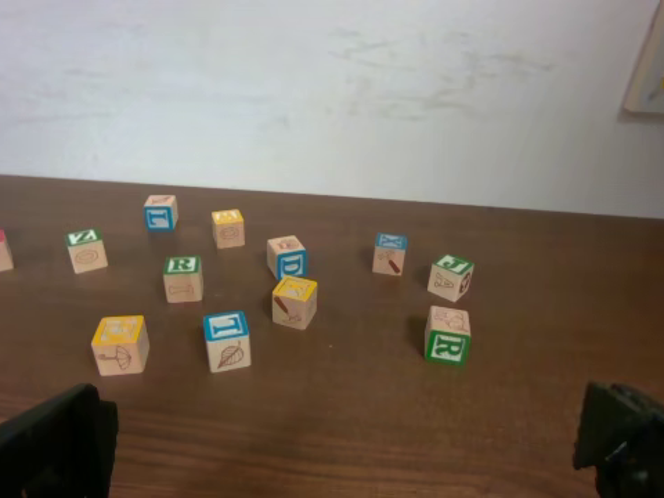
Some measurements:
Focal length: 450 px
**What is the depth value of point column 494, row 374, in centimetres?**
approximately 34.1 centimeters

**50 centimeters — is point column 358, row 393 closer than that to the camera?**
yes

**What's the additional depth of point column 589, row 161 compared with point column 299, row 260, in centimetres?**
approximately 14.8 centimeters

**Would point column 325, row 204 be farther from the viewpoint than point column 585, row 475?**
yes

